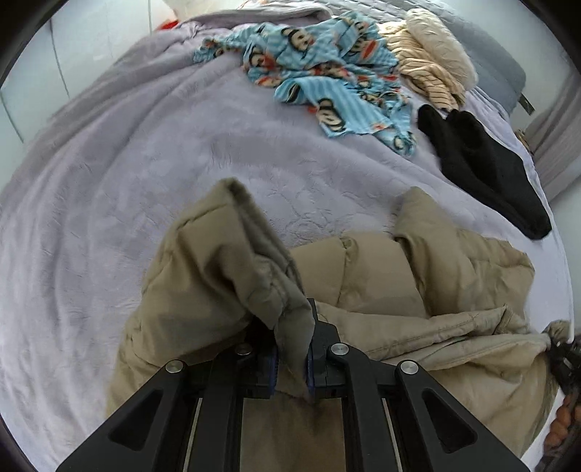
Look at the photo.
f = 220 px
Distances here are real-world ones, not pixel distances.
(1) Give an estimate of the distance between point <394, 216> and point <250, 102>. Roughly is fine. Reply in plain English.
Solution: Just about 0.26m.
(2) Checking: how far is the lavender plush blanket at <127, 174> from point <101, 269>? Roughly is fine. Reply in plain English.
Solution: About 0.12m, straight-line.
(3) Please tell me the depth of point <400, 89> as seen from the camera. Roughly is fine. Reply in plain English.
Solution: The camera is 0.43m from point <400, 89>.
